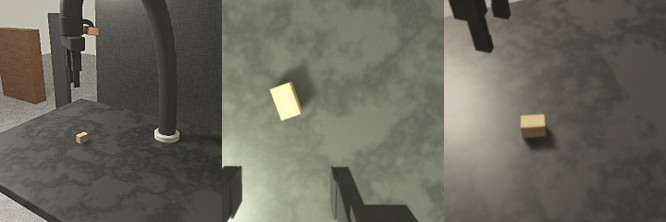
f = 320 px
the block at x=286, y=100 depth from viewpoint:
335 mm.
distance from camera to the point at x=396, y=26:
358 mm.
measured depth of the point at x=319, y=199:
379 mm.
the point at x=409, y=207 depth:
386 mm.
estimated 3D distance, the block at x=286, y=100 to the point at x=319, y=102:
45 mm.
